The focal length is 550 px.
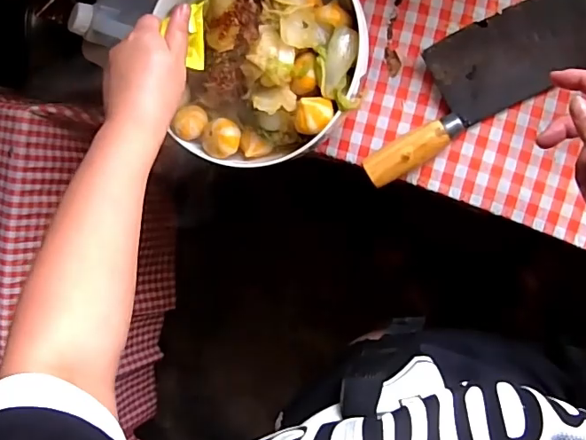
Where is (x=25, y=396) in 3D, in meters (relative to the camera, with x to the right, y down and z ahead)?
(-0.146, 0.098, 0.264)

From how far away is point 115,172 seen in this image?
0.373 m

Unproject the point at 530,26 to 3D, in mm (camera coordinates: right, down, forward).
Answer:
(222, -176, 446)

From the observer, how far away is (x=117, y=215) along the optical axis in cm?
36.4

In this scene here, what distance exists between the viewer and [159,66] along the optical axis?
0.407 m

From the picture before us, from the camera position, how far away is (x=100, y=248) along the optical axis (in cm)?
34.7

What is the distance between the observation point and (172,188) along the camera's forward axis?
1.337m

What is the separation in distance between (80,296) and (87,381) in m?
0.056

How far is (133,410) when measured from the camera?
51.11 inches

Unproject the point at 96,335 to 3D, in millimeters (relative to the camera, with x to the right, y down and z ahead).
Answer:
(-125, 74, 328)

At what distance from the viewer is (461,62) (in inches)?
18.69

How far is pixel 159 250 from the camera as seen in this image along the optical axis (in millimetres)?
1272

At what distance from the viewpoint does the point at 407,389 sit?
350 mm

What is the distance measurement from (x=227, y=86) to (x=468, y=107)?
22.2 centimetres
